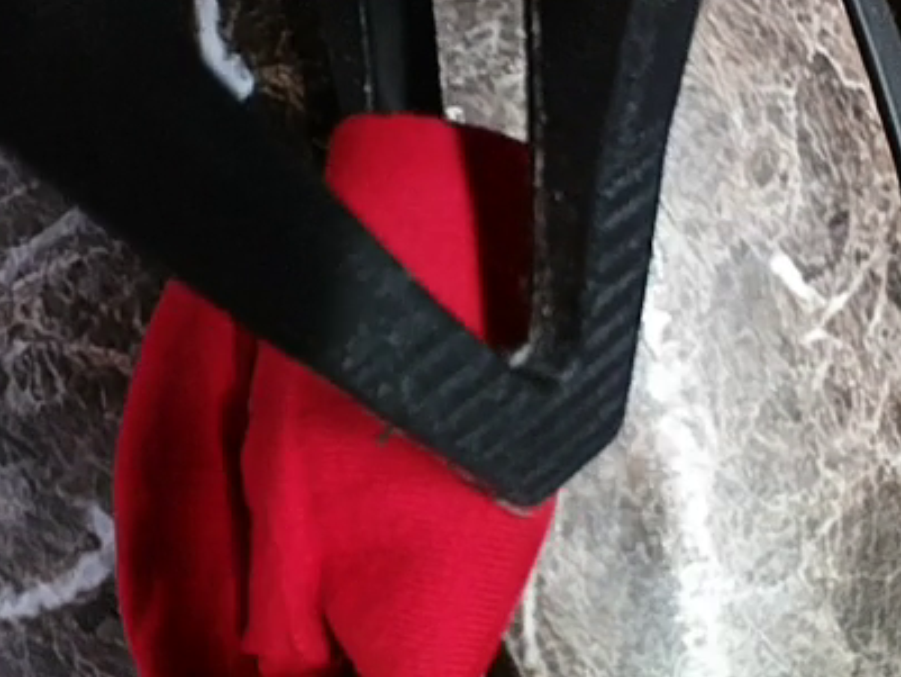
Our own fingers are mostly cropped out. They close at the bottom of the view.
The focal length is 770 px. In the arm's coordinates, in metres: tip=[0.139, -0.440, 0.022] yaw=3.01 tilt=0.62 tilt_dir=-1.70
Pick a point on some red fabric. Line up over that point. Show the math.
Red fabric: at (290, 536)
Spot straight below the gripper: (427, 659)
Error right in the image ≈ -0.015 m
Error up in the image ≈ 0.019 m
Image right, in the arm's axes = (cos(yaw), sin(yaw)) = (cos(3.01), sin(3.01)) = (-0.991, 0.131)
Image up, in the arm's axes = (-sin(yaw), cos(yaw)) = (-0.131, -0.991)
Move = error right × image right + error up × image up = -0.015 × (-0.991, 0.131) + 0.019 × (-0.131, -0.991) = (0.012, -0.021) m
New position = tip + move = (0.139, -0.440) + (0.012, -0.021) = (0.151, -0.461) m
Distance to move = √(0.012² + (-0.021)²) = 0.024 m
Lined up before the move (within 0.02 m)? 0.024 ≥ 0.02, so no
